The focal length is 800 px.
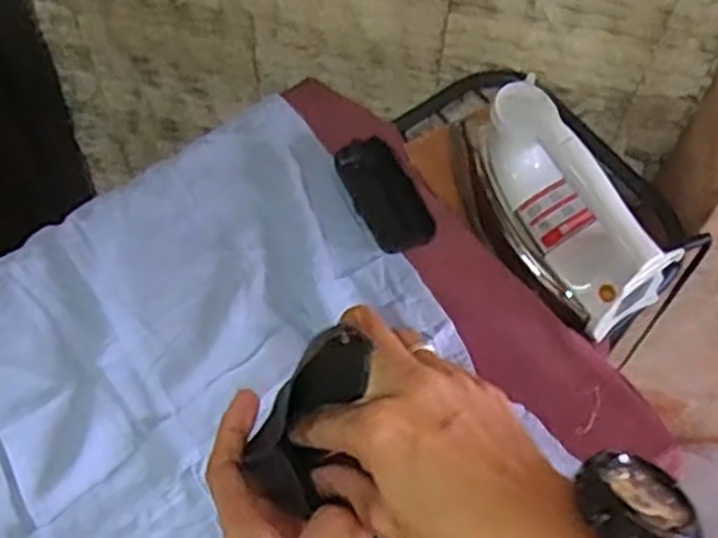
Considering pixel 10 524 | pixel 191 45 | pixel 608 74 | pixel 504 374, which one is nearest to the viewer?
pixel 10 524

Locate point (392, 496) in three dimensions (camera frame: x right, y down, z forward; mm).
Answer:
(13, 89, 314)

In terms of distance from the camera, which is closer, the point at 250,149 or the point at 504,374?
the point at 504,374

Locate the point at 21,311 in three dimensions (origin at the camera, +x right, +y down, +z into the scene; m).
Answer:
(-0.262, 0.033, 0.637)

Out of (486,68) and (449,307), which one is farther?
(486,68)

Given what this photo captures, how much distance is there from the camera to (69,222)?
0.673 m

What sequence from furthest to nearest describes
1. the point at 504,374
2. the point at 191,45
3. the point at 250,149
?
1. the point at 191,45
2. the point at 250,149
3. the point at 504,374

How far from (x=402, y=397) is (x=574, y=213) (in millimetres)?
410

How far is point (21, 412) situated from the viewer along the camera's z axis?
1.975 ft

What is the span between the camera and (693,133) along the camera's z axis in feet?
2.574

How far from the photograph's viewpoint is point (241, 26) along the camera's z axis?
2.801 feet

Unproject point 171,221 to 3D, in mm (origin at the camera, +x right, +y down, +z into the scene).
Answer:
(-156, -40, 676)

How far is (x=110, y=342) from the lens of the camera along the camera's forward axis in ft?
2.039

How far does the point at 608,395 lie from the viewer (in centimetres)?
64.2

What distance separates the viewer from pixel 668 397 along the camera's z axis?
99.8 centimetres

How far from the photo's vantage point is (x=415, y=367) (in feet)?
1.098

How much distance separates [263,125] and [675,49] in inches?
15.57

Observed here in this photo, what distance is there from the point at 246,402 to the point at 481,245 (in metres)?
0.347

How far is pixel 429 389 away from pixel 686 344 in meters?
0.662

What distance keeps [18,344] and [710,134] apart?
0.629 metres

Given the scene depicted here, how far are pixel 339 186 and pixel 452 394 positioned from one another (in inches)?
15.48

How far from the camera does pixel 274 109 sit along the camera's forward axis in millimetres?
743
